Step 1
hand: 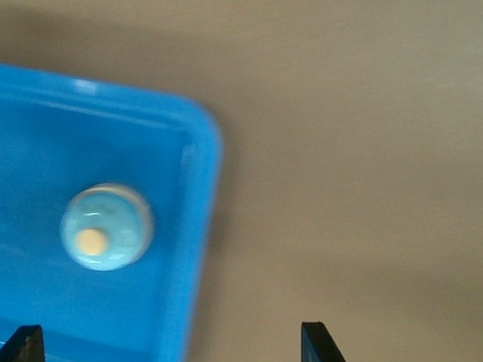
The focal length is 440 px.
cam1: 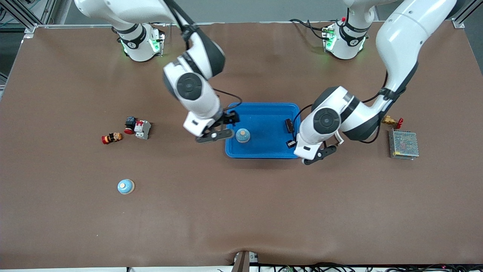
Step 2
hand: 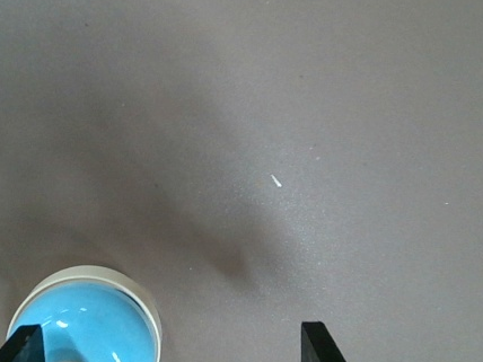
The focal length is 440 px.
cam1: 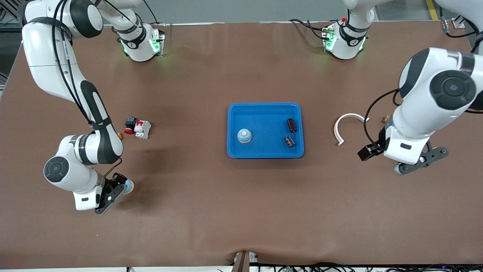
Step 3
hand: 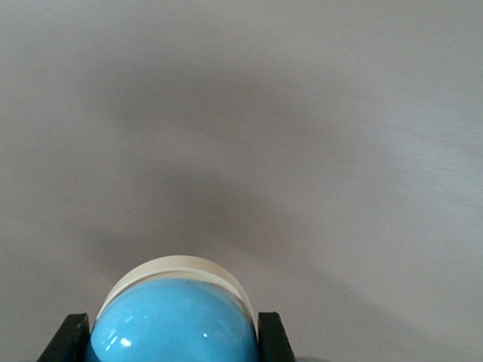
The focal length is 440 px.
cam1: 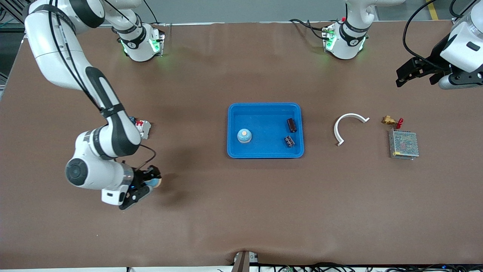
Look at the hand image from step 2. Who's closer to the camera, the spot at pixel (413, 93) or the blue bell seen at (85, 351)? The blue bell seen at (85, 351).
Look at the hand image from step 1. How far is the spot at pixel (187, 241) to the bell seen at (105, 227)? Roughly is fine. Approx. 6 centimetres.
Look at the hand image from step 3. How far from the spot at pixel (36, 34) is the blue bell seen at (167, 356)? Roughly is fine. Approx. 20 centimetres.
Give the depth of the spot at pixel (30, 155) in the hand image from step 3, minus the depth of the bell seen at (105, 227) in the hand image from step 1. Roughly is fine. -5 centimetres.
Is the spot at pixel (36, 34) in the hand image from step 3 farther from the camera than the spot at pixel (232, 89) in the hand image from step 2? Yep.
